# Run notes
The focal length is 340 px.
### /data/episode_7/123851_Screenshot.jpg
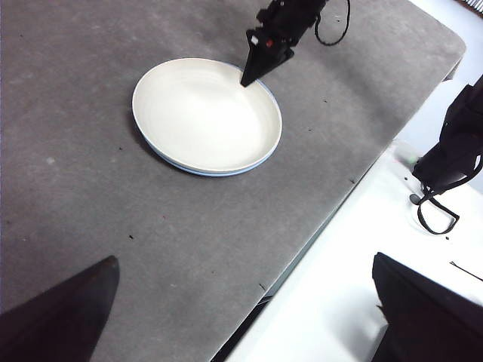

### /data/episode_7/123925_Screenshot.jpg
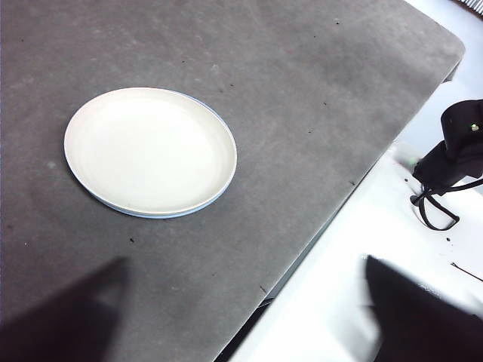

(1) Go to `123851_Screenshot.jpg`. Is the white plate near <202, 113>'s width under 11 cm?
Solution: no
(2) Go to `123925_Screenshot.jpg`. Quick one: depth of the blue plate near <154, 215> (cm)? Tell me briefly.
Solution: Looks like 39.6 cm.
